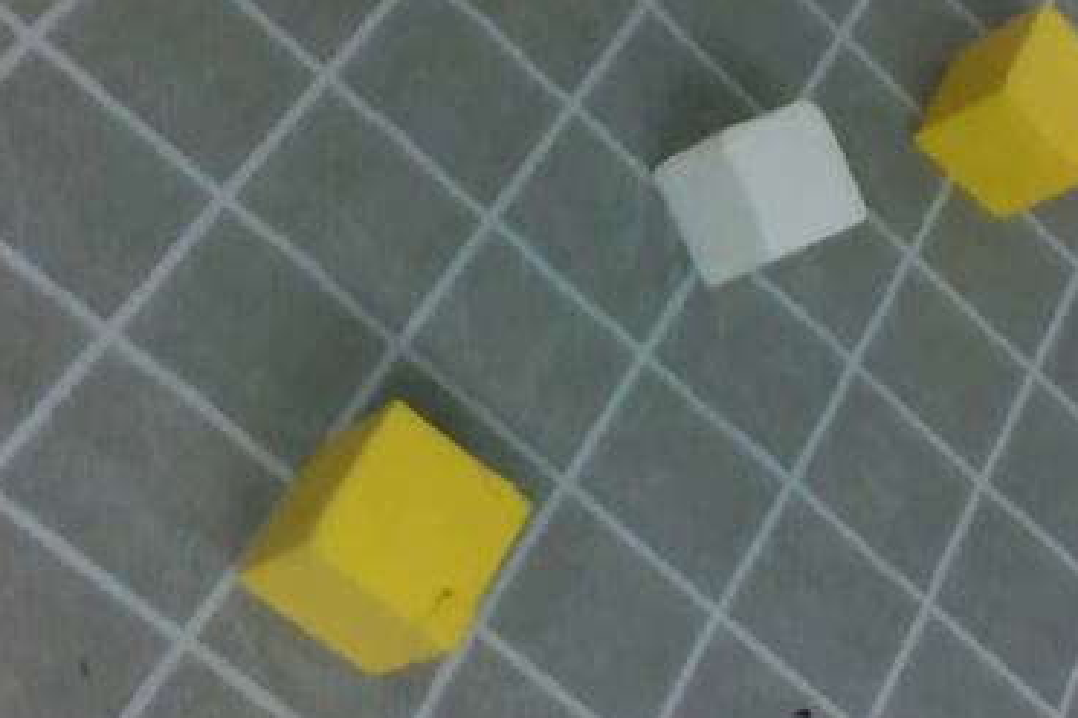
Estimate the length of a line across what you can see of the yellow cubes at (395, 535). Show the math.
Physical size: about 4.9 cm
Edges: (322, 645), (456, 445)
Size in the image = sqrt((456 - 322)^2 + (645 - 445)^2) = 241 px
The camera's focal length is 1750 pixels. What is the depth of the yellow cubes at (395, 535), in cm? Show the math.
Distance = focal length * physical size / size in the image = 1750 * 4.9 / 241 = 35.6 cm
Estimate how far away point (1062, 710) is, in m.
0.451
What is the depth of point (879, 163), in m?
0.468
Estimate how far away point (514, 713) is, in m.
0.369
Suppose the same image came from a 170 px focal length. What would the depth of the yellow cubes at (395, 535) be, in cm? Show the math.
Distance = focal length * physical size / size in the image = 170 * 4.9 / 241 = 3.5 cm
